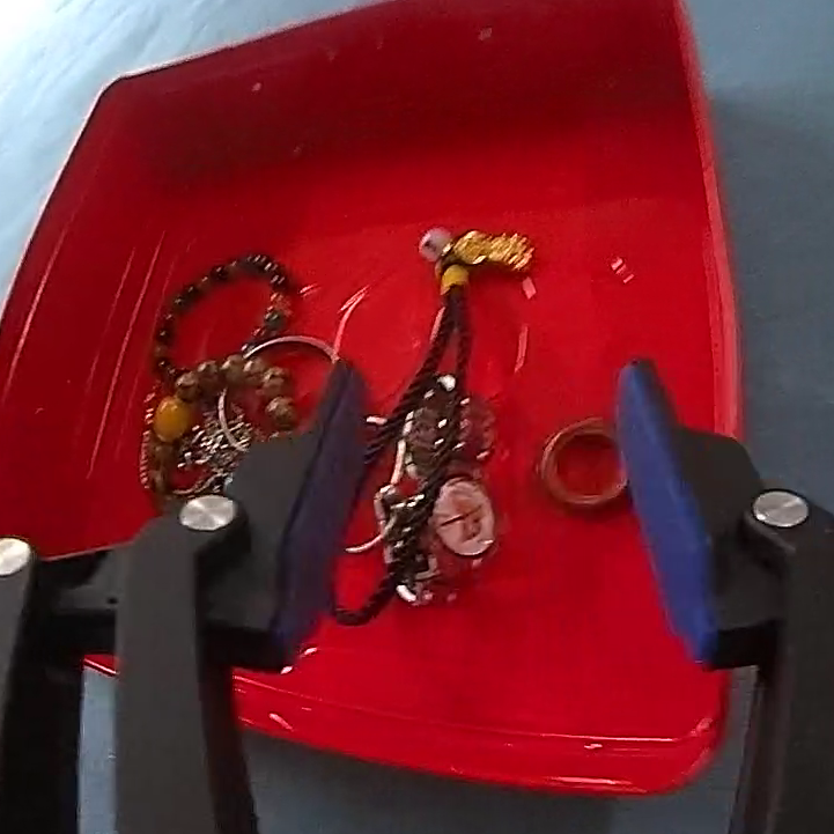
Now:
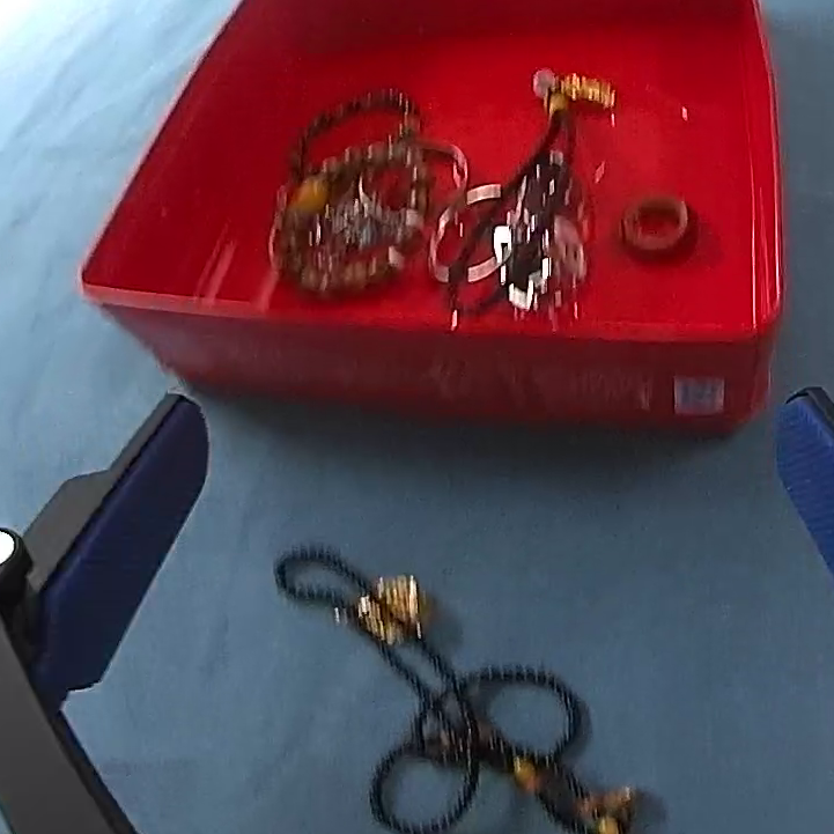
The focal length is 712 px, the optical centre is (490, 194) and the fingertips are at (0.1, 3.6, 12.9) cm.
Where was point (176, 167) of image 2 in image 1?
[27, 368]
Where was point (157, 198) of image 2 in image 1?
[11, 412]
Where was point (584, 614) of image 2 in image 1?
out of view
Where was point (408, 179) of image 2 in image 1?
[270, 409]
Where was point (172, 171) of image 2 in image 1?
[23, 375]
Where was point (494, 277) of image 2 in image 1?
[378, 560]
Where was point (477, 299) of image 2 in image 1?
[359, 594]
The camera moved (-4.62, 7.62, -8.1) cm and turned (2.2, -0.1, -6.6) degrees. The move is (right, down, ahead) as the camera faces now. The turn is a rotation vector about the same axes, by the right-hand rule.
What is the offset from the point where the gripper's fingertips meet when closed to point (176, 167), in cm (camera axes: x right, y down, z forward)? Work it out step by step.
In image 1: (27, 368)
Lens distortion: too large to triangulate
Depth ≈ 30.1 cm
Right of the camera ≈ -14.3 cm
Down from the camera ≈ -1.3 cm
From the fingertips = (right, down, depth) - fingertips = (-14.3, -1.3, 30.1) - (0.1, 3.6, 12.9) = (-14.4, -4.9, 17.2) cm
Between the fingers? no
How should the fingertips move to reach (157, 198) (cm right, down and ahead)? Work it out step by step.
In image 1: (11, 412)
Lens distortion: too large to triangulate
Depth ≈ 28.9 cm
Right of the camera ≈ -14.6 cm
Down from the camera ≈ 0.2 cm
From the fingertips = (right, down, depth) - fingertips = (-14.6, 0.2, 28.9) - (0.1, 3.6, 12.9) = (-14.7, -3.4, 16.0) cm
Between the fingers? no
